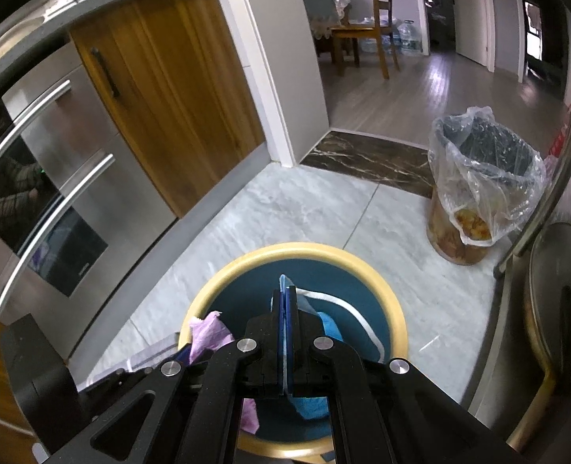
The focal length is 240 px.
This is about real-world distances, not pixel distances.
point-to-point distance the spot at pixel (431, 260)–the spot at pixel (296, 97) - 65.9 cm
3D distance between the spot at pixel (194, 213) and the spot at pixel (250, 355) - 70.4 cm
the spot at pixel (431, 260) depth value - 51.6 cm
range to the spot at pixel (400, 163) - 76.2 cm
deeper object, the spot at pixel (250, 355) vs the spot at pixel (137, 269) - The spot at pixel (137, 269)
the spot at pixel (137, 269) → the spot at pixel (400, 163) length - 91.0 cm
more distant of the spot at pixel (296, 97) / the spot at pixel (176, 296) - The spot at pixel (296, 97)
